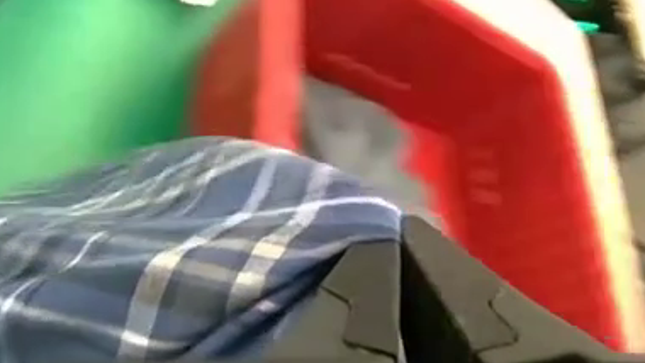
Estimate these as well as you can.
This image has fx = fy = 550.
(1) depth of the point at (275, 246)
Report lengths in centimetres.
Solution: ~10.4 centimeters
(2) Distance from the point at (343, 297) to the point at (248, 41)? Report lengths in centimetres.
Solution: ~44.6 centimeters
(3) What depth does the camera see the point at (343, 297) at? Report lengths in centimetres.
Solution: ~7.1 centimeters
